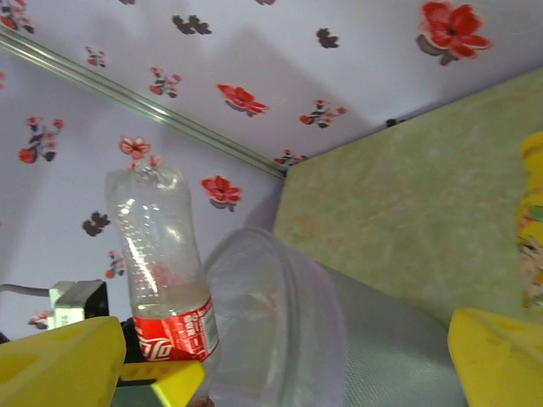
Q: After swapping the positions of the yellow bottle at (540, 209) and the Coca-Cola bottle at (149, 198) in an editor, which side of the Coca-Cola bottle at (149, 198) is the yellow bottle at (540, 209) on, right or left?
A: Left.
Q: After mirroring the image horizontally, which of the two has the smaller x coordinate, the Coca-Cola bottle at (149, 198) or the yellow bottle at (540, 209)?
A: The yellow bottle.
